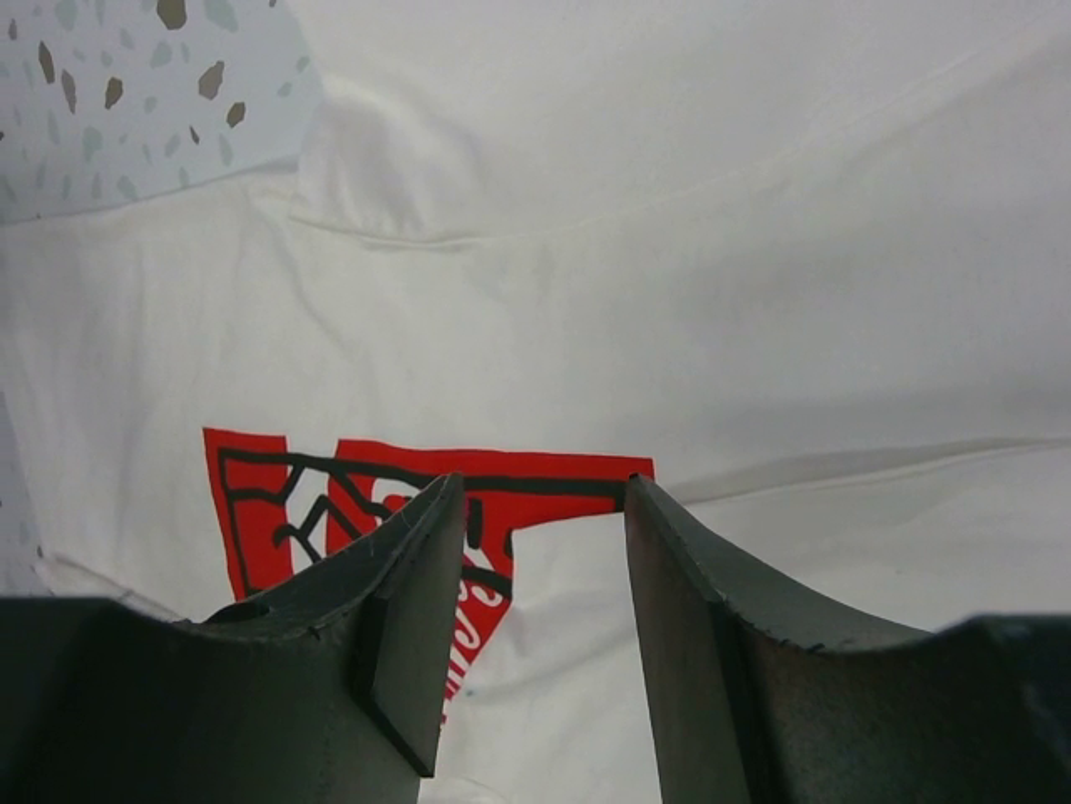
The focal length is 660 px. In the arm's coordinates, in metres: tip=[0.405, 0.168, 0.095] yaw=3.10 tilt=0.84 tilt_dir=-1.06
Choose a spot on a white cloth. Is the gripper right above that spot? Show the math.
White cloth: at (753, 247)
Going straight down, the gripper lands at: (669, 426)
Error right in the picture ≈ 0.026 m
Error up in the picture ≈ 0.057 m
Picture right, in the arm's axes = (cos(yaw), sin(yaw)) = (cos(3.10), sin(3.10)) = (-0.999, 0.042)
Picture up, in the arm's axes = (-sin(yaw), cos(yaw)) = (-0.042, -0.999)
Move = error right × picture right + error up × picture up = 0.026 × (-0.999, 0.042) + 0.057 × (-0.042, -0.999) = (-0.028, -0.056) m
Goal = tip + move = (0.405, 0.168) + (-0.028, -0.056) = (0.377, 0.112) m
Length of the move = √((-0.028)² + (-0.056)²) = 0.063 m
Lined up (within 0.02 m)? 0.063 ≥ 0.02, so no
